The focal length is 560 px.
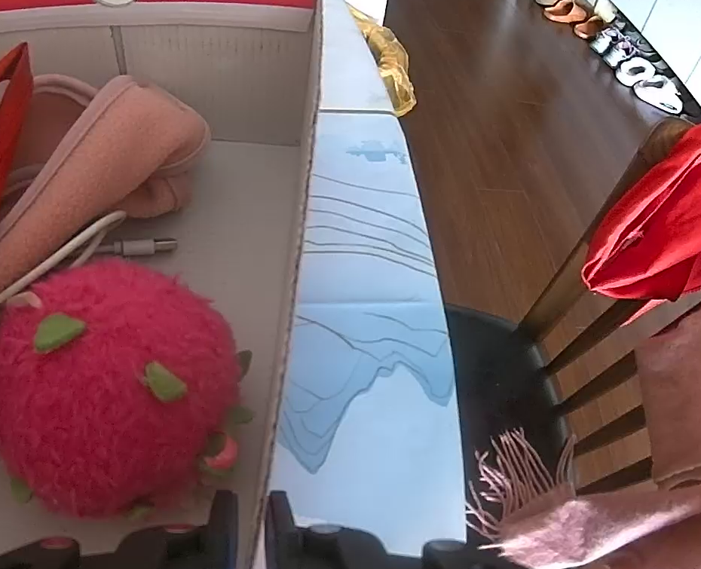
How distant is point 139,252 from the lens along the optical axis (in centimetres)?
25.2

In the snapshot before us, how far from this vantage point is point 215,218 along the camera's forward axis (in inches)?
10.90

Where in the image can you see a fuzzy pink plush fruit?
(105, 384)

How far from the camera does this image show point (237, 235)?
0.894ft

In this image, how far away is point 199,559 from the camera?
86 mm

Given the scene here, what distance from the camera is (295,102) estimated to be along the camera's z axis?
290 mm
